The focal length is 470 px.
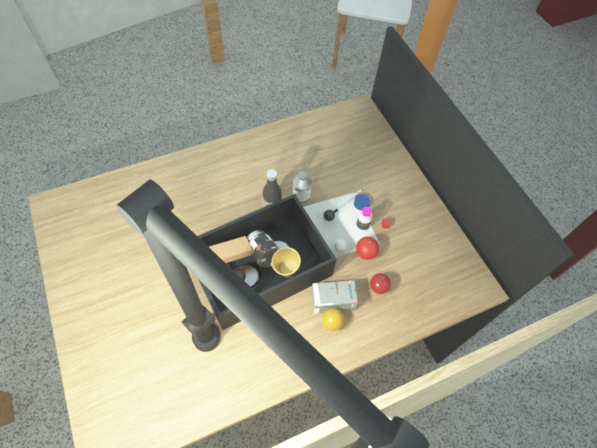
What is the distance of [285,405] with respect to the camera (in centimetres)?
210.9

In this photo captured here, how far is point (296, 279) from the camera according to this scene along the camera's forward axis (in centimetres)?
134.9

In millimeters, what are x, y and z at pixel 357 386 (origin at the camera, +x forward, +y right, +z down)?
(2161, 274, 751)

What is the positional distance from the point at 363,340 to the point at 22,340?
172.1 cm

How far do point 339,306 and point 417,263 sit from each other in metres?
0.318

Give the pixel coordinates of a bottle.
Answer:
(364, 219)

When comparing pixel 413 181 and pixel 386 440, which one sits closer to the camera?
pixel 386 440

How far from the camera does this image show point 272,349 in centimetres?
68.0

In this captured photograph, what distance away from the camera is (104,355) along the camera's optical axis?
52.57 inches

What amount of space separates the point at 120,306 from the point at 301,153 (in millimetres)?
812

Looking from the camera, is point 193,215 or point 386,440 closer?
point 386,440

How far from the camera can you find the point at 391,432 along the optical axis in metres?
0.642

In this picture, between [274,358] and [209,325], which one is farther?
[274,358]

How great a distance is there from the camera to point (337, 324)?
1348 millimetres

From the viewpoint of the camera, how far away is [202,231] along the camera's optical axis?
1.547 m

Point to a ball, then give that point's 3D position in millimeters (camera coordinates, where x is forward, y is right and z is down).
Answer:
[333,319], at (1346, 100, 274)

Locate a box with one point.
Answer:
(233, 249)

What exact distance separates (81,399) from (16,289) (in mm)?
1348

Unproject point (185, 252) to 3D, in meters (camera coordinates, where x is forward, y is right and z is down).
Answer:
(0.700, -0.169, 0.043)

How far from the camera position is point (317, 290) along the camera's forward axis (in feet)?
4.548
